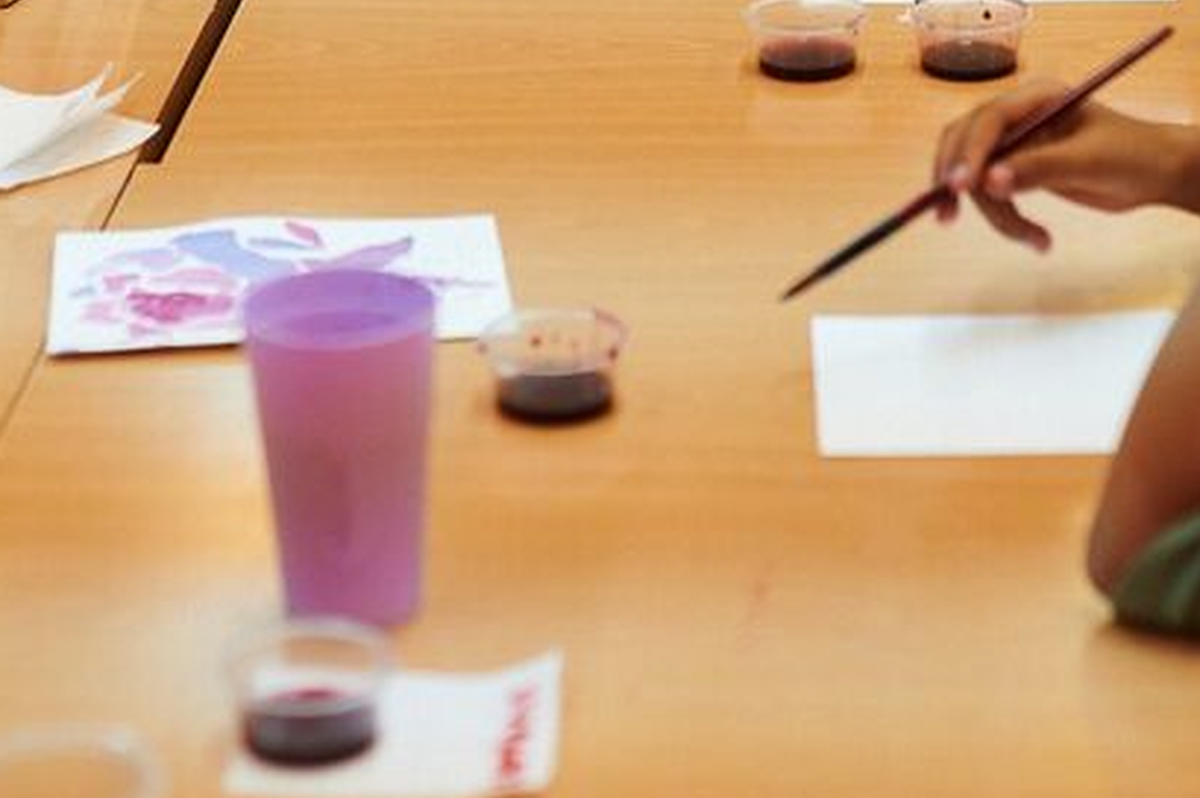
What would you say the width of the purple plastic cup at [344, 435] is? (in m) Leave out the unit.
0.07

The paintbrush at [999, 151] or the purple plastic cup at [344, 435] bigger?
paintbrush

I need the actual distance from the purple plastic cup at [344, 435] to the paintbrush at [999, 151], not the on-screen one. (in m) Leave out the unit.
0.38

